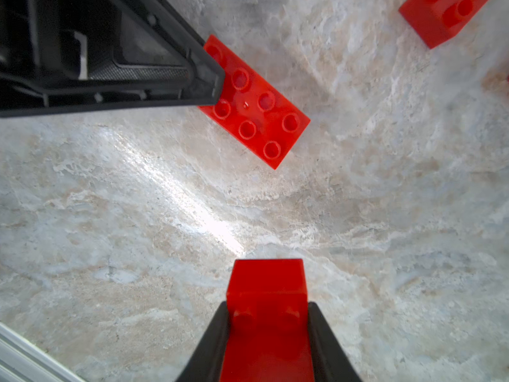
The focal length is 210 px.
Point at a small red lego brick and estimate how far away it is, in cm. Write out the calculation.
Pixel: (268, 344)
Edge pixels: (230, 320), (307, 320)
Size in the image = 307 - 230 = 77 px
True size ≈ 2.9 cm
Depth = focal length · true size / size in the image = 210 · 2.9 / 77 = 7.9 cm
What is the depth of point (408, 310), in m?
0.184
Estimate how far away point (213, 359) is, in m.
0.065
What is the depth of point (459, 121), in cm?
14.7
